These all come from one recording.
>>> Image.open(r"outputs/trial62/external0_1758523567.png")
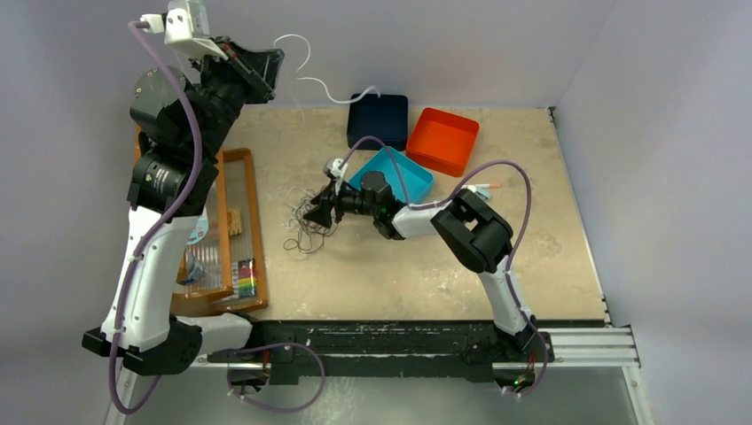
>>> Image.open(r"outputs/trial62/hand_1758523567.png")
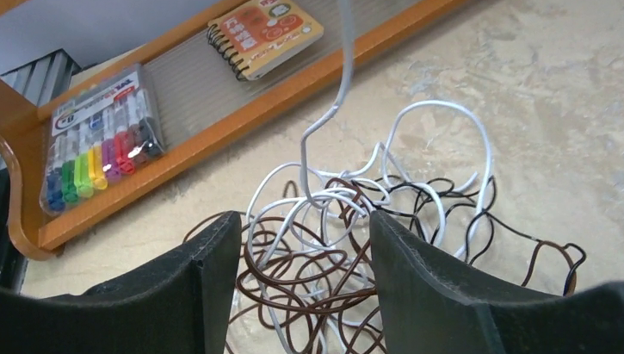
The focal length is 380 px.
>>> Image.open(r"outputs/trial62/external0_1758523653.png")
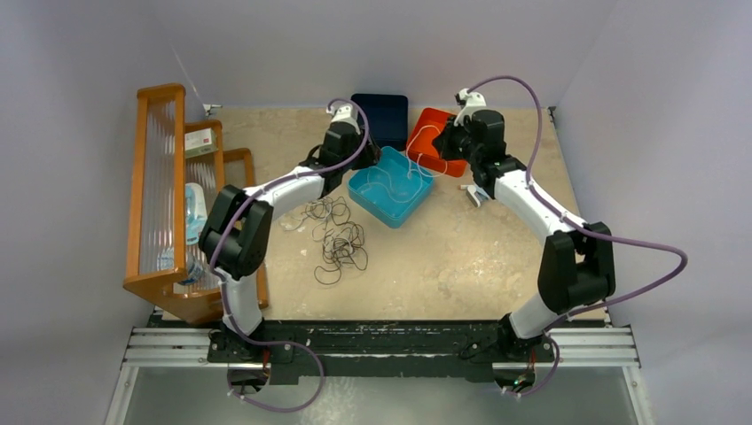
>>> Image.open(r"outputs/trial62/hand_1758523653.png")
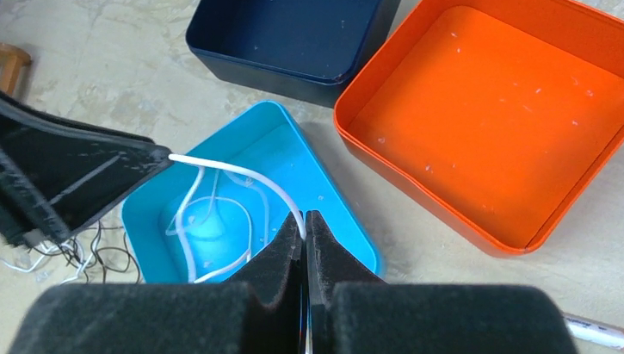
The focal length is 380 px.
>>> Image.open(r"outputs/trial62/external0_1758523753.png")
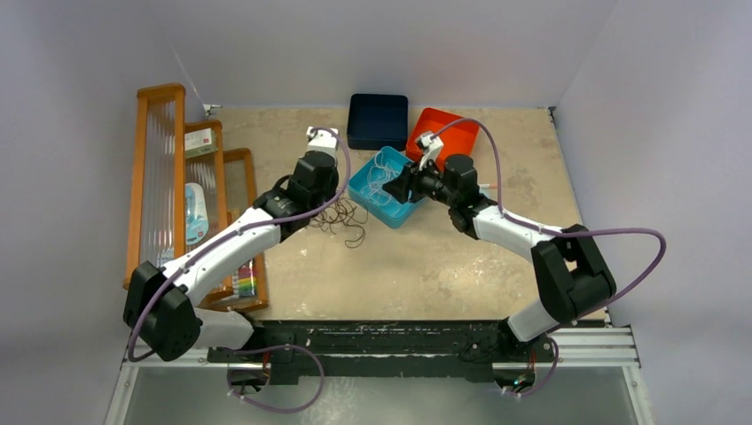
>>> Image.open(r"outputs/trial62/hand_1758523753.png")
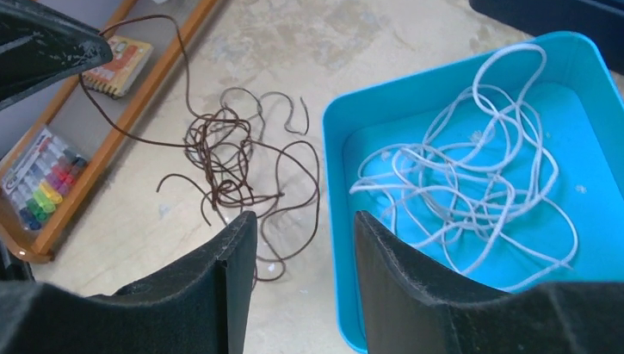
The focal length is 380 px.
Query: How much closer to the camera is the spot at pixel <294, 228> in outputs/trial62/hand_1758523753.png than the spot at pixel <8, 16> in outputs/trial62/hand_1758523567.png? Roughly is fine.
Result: 0.11 m
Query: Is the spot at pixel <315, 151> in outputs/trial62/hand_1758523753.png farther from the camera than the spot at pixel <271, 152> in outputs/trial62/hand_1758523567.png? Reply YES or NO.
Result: YES
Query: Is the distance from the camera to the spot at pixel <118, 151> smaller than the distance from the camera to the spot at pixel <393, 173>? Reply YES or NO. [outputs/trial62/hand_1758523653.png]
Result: YES
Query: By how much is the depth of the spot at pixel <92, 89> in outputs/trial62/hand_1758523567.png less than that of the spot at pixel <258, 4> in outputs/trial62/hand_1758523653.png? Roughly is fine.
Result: 0.07 m
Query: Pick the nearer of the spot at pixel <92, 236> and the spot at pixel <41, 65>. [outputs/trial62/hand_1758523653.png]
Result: the spot at pixel <92, 236>
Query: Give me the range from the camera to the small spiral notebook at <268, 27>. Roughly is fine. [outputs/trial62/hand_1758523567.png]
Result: 0.34 m
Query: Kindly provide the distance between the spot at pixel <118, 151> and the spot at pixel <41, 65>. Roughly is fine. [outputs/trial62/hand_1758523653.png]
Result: 0.42 m
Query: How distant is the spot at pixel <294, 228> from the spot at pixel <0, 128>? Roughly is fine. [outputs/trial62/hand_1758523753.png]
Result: 0.58 m
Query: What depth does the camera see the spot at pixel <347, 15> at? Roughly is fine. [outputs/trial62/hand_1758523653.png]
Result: 0.40 m
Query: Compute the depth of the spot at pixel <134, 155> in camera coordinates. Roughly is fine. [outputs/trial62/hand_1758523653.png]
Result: 0.23 m
